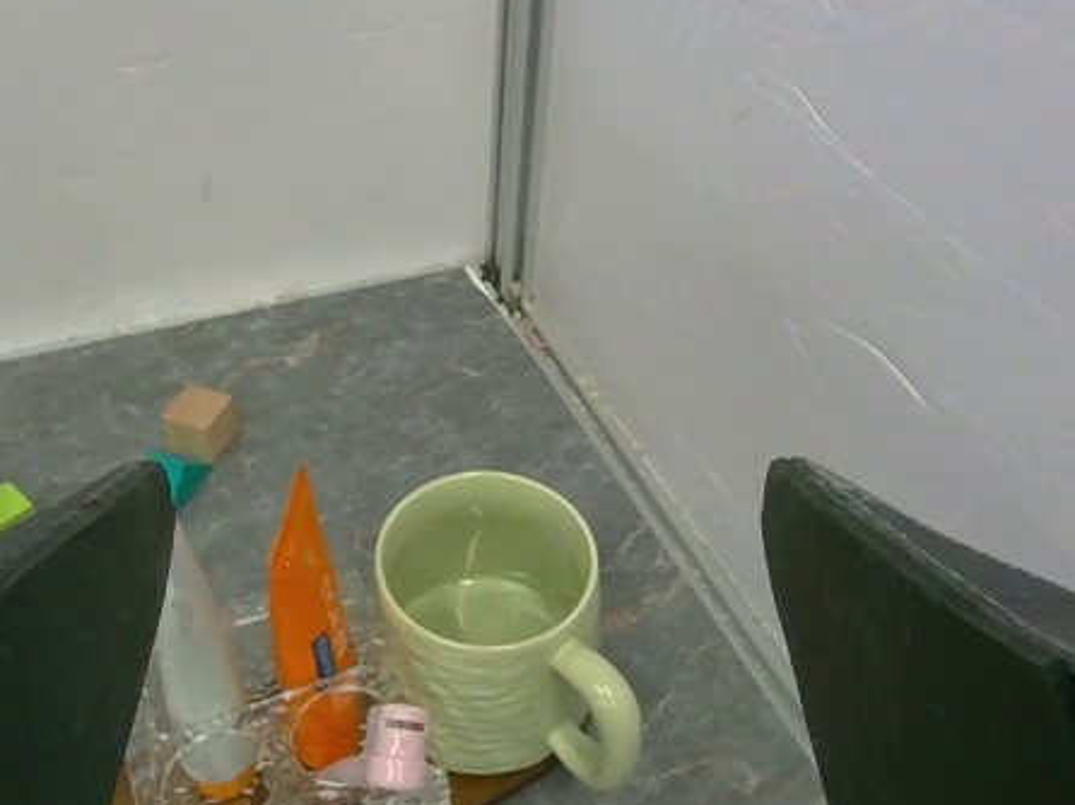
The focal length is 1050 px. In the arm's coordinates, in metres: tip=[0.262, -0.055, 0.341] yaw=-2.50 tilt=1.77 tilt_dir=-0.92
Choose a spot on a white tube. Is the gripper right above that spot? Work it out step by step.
White tube: at (194, 661)
Going straight down, the gripper lands: below the image
Gap right in the image: about -0.086 m
Gap up in the image: about 0.094 m
Image right, in the arm's axes = (cos(yaw), sin(yaw)) = (cos(-2.50), sin(-2.50)) = (-0.801, -0.598)
Image up, in the arm's axes = (-sin(yaw), cos(yaw)) = (0.598, -0.801)
Move = gap right * image right + gap up * image up = -0.086 * (-0.801, -0.598) + 0.094 * (0.598, -0.801) = (0.125, -0.024) m
New position = tip + move = (0.262, -0.055) + (0.125, -0.024) = (0.387, -0.079) m
Distance to move = sqrt(0.125^2 + (-0.024)^2) = 0.127 m
Lined up (within 0.02 m)? 0.127 >= 0.02, so no
